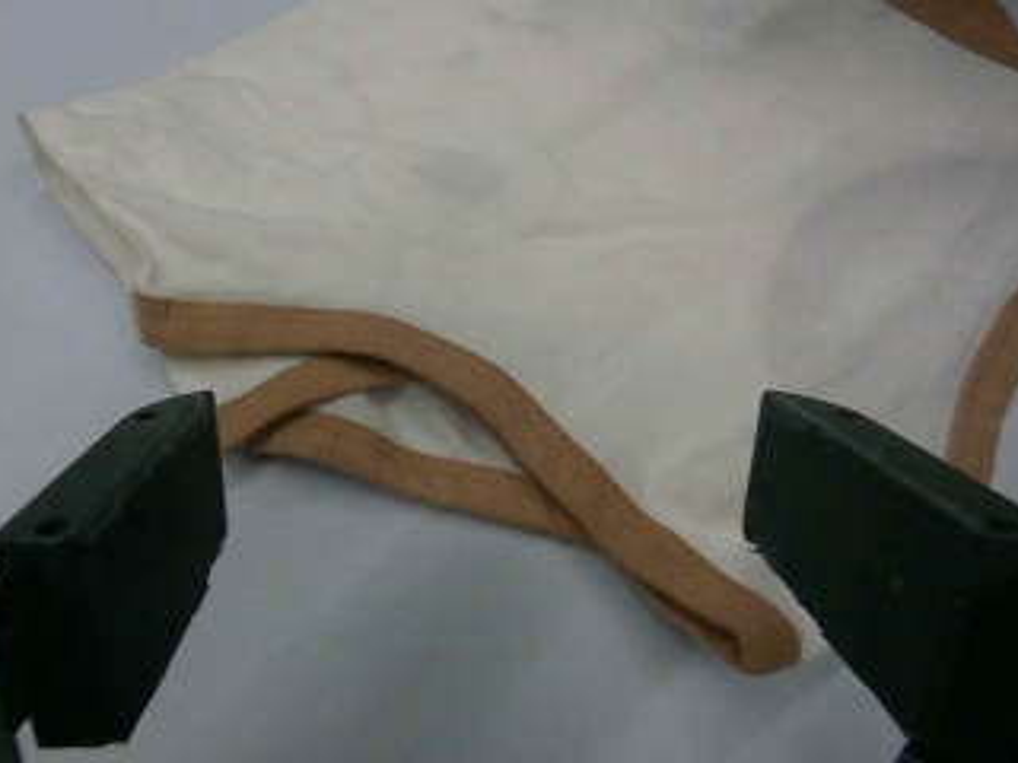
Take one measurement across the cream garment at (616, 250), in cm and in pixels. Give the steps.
Physical size ≈ 23.9 cm
Edges: (187, 64), (998, 416)
Size in the image = sqrt((998 - 187)^2 + (416 - 64)^2) = 884 px
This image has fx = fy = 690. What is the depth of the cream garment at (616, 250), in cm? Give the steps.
Depth = focal length * physical size / size in the image = 690 * 23.9 / 884 = 18.7 cm
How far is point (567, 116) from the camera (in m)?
0.206
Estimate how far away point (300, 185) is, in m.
0.190
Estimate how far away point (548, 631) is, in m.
0.134
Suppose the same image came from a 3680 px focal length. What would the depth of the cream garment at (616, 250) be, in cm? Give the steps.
Depth = focal length * physical size / size in the image = 3680 * 23.9 / 884 = 99.5 cm
